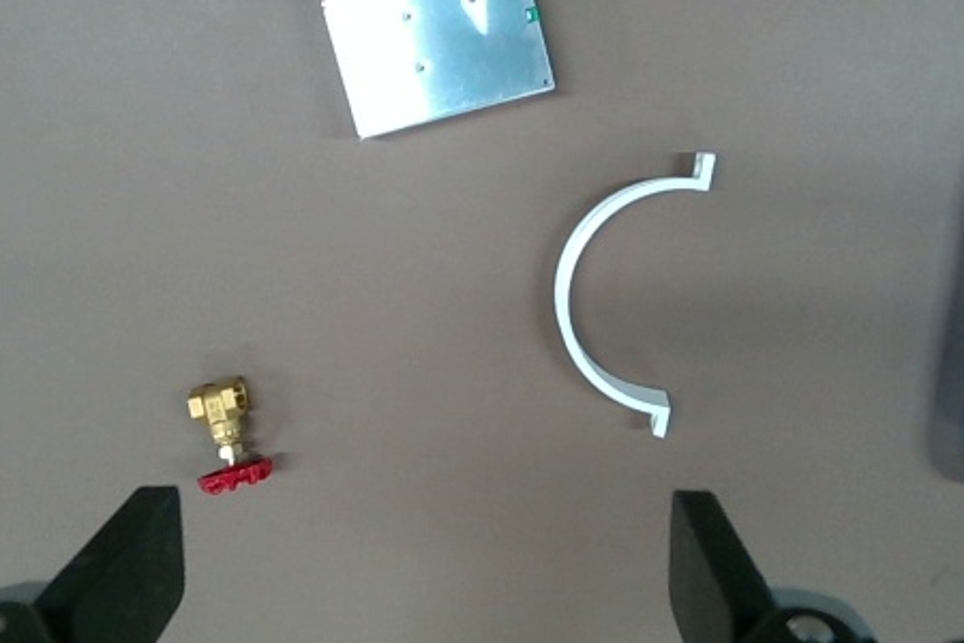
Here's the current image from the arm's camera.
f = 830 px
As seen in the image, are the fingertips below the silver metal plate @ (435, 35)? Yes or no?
yes

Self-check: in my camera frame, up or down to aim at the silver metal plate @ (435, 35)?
up

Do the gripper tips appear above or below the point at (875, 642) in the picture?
above

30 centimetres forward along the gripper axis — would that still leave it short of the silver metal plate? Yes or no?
yes

